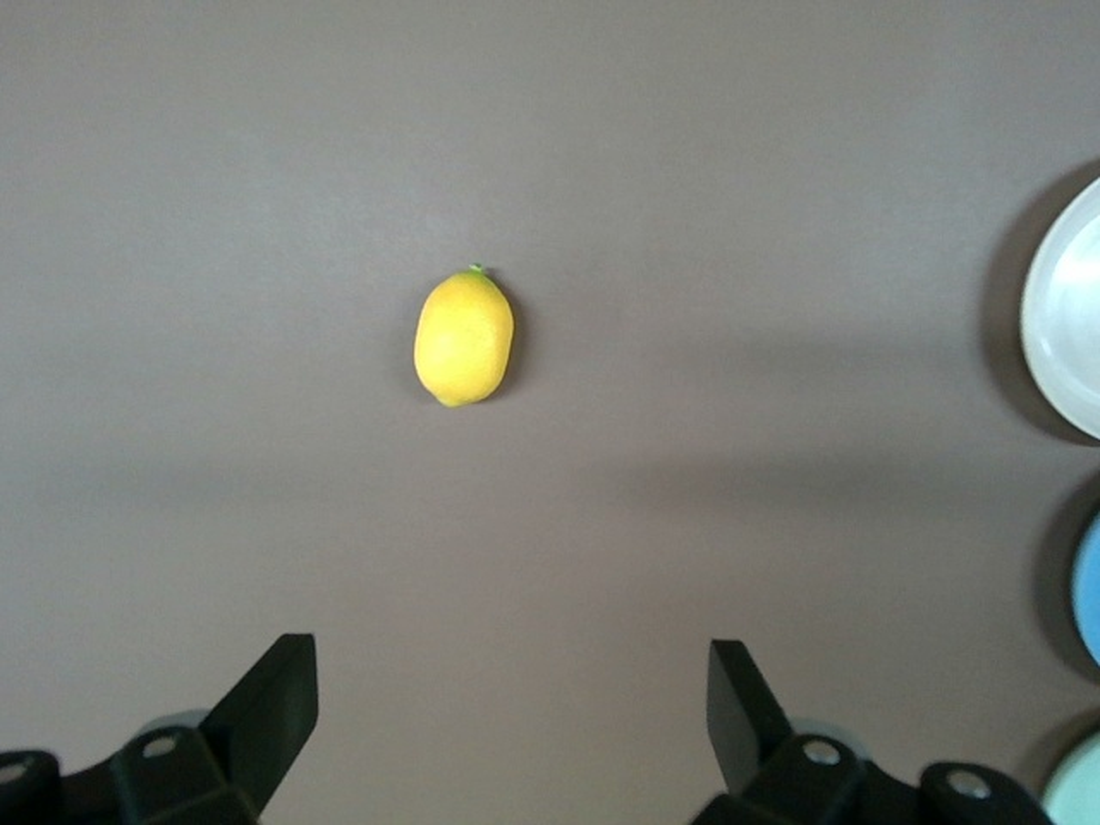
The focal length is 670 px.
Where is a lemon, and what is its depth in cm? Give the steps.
Pixel: (464, 330)
Endpoints: (452, 407), (476, 264)
Span in pixels = sqrt((476 - 452)^2 + (407 - 264)^2) = 145 px
Real span ≈ 9.7 cm
Depth = focal length * real span / span in pixels = 670 * 9.7 / 145 = 44.8 cm
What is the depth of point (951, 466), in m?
0.476
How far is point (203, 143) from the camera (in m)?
0.453
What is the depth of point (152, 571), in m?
0.518
